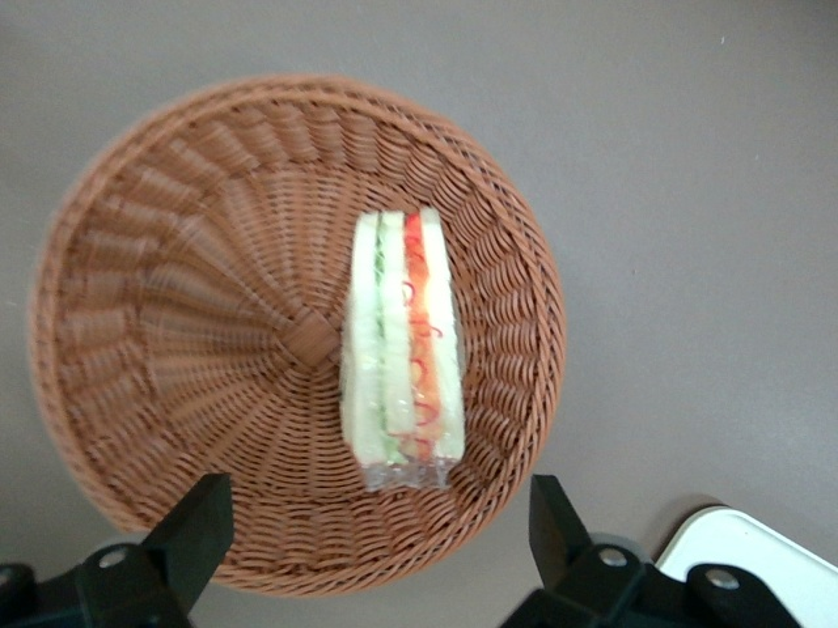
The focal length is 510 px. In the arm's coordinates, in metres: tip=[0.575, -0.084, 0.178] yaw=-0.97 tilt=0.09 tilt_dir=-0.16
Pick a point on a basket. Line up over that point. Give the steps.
Basket: at (172, 329)
Going straight down, the gripper lands at: (385, 421)
Error right in the picture ≈ -0.132 m
Error up in the picture ≈ 0.034 m
Picture right, in the arm's axes = (cos(yaw), sin(yaw)) = (cos(-0.97), sin(-0.97)) = (0.565, -0.825)
Picture up, in the arm's axes = (-sin(yaw), cos(yaw)) = (0.825, 0.565)
Move = error right × picture right + error up × picture up = -0.132 × (0.565, -0.825) + 0.034 × (0.825, 0.565) = (-0.047, 0.128) m
Target = tip + move = (0.575, -0.084) + (-0.047, 0.128) = (0.528, 0.044) m
Distance to move = √((-0.047)² + 0.128²) = 0.136 m
Already lined up (within 0.02 m)? 0.136 ≥ 0.02, so no
